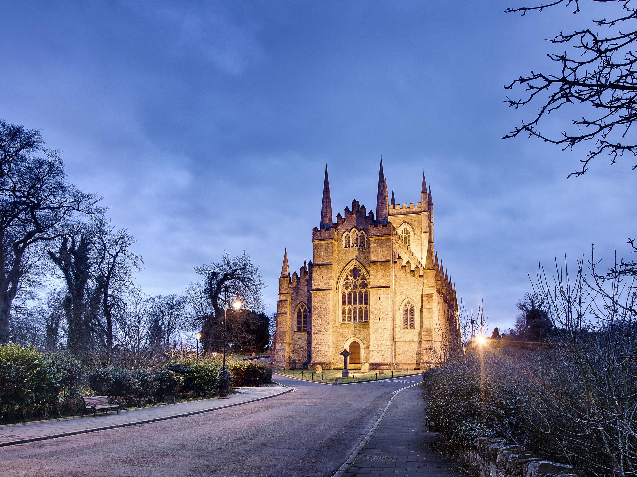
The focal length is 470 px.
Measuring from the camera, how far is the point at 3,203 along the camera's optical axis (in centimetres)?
2072

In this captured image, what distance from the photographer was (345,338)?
46.6 metres

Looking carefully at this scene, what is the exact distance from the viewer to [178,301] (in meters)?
56.0

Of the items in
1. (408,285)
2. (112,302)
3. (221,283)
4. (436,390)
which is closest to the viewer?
(436,390)

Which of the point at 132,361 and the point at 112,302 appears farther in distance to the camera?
the point at 112,302

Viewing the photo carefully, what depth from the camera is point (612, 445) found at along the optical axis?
15.7 feet

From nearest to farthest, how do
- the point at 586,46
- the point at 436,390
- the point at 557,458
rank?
1. the point at 586,46
2. the point at 557,458
3. the point at 436,390

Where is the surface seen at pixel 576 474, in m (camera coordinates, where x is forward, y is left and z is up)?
(4.64, -2.49, -2.29)

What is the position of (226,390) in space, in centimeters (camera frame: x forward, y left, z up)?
(2339, 457, -759)

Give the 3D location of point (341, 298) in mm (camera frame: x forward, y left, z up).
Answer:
(48024, -2320, -6119)

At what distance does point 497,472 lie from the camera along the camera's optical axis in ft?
21.1

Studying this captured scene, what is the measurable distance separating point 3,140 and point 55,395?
479 inches

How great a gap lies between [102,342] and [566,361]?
24.4 meters

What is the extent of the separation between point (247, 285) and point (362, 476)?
30730 mm

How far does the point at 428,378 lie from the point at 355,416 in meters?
4.62

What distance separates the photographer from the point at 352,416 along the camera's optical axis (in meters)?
16.5

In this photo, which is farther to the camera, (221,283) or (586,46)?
(221,283)

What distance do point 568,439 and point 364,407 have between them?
14719mm

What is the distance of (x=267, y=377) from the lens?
32037 mm

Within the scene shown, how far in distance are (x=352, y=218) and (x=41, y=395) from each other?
37.8 m

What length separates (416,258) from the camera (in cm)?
6029

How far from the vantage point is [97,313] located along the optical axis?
84.1ft

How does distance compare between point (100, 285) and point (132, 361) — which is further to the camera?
point (100, 285)
